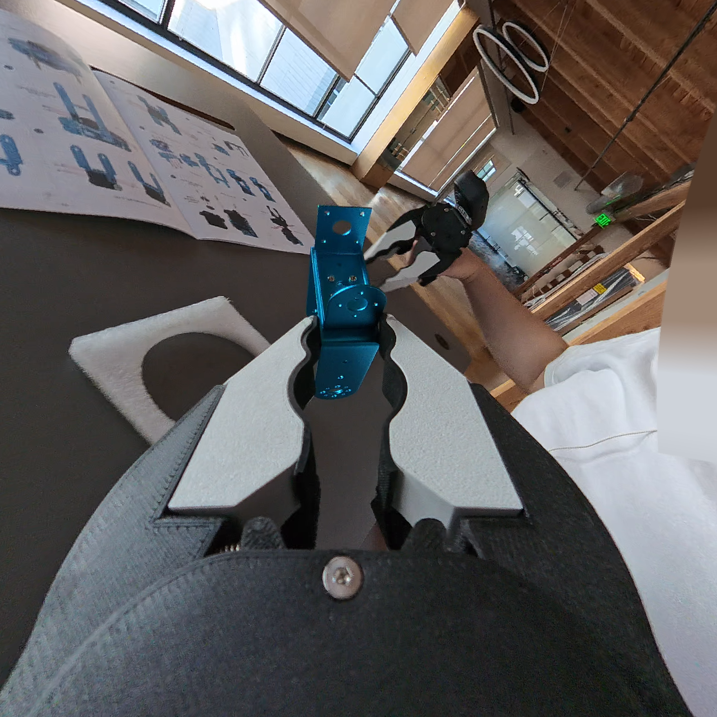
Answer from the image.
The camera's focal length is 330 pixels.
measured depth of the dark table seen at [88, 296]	212 mm
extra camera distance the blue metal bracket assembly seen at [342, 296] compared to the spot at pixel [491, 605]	71 mm
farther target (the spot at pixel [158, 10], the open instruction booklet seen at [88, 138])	The spot at pixel [158, 10]
